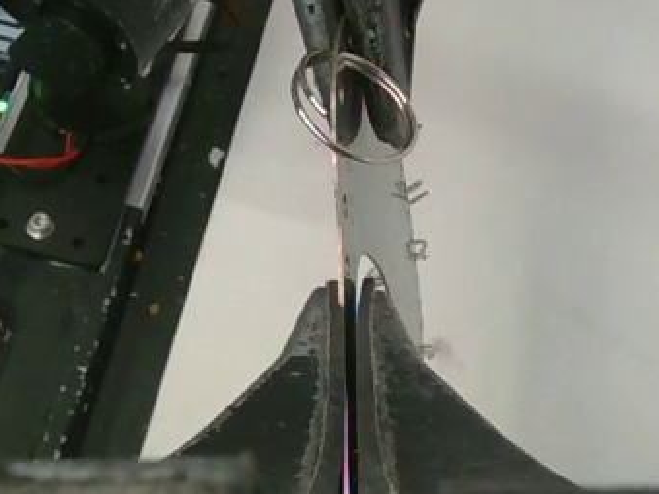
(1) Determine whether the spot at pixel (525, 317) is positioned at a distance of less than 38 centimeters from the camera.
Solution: no
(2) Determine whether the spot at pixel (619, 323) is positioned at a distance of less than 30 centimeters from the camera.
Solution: no
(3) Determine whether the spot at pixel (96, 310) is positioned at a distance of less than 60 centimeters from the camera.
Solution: yes
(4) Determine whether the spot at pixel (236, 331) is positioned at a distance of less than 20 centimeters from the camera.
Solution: no
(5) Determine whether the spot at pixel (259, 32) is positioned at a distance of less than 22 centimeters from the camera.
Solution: no
